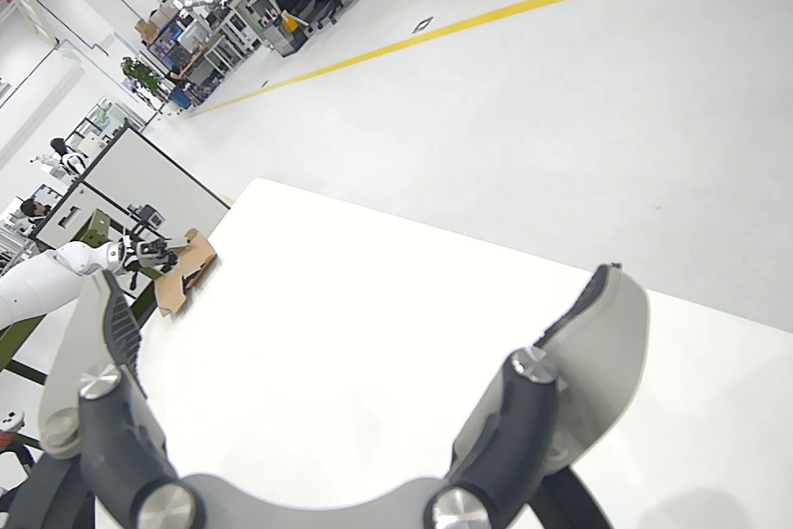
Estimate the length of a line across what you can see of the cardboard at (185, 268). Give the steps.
Real size ≈ 17.1 cm
Edge pixels: (159, 310), (206, 238)
Apparent size = √((206 - 159)² + (310 - 238)²) = 86 px
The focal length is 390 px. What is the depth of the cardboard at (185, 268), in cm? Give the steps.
Distance = focal length · real size / apparent size = 390 · 17.1 / 86 = 77.5 cm
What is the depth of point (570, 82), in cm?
131.5
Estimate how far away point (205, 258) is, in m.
0.763
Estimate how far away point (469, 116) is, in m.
1.583
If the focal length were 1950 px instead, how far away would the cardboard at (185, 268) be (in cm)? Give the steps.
Distance = focal length · real size / apparent size = 1950 · 17.1 / 86 = 387.7 cm
